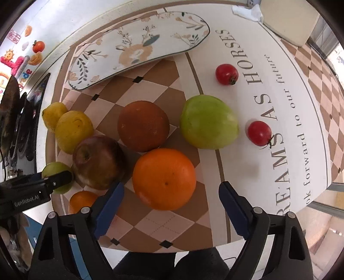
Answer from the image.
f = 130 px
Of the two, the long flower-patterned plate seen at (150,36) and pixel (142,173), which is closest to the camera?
Pixel (142,173)

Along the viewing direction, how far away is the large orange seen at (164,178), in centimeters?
11.2 cm

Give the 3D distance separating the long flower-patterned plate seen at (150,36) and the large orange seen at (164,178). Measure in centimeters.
24.7 cm

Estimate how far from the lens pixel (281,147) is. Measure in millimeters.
134 mm

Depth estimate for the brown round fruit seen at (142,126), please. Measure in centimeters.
11.7 cm

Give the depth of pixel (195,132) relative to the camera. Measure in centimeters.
11.5 cm

